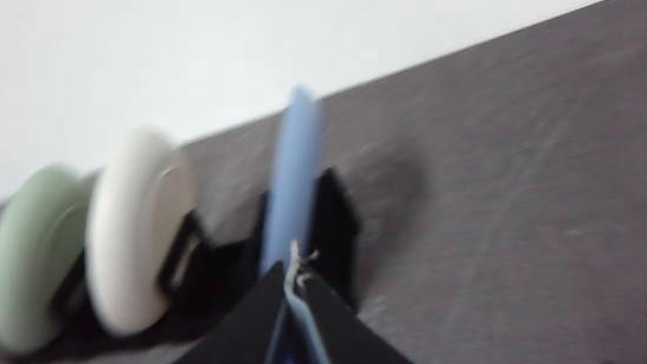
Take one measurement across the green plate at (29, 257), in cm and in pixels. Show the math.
True span ≈ 18.4 cm
Edges: (6, 352), (58, 164)
Span in the image = √((58 − 6)² + (352 − 164)²) = 195 px
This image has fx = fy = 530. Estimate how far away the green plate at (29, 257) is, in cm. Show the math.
Distance = focal length × true span ÷ span in the image = 530 × 18.4 ÷ 195 = 50.0 cm
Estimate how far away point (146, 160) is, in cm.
46.7
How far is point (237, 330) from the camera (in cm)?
9.3
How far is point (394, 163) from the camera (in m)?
0.606
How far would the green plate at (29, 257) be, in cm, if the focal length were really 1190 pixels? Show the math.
Distance = focal length × true span ÷ span in the image = 1190 × 18.4 ÷ 195 = 112.3 cm
